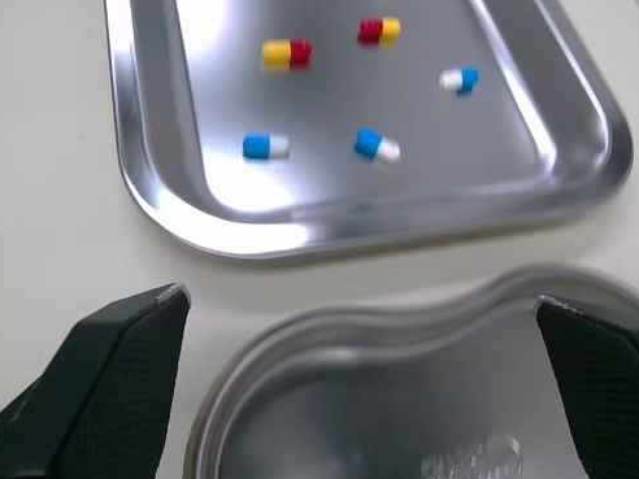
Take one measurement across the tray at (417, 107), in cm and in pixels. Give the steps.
Real size ~ 20.9 cm
Endpoints: (114, 107), (617, 107)
Size in the image = 617 - 114 = 503 px
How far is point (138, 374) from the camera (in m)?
0.074
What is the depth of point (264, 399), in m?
0.154
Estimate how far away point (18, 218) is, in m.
0.180
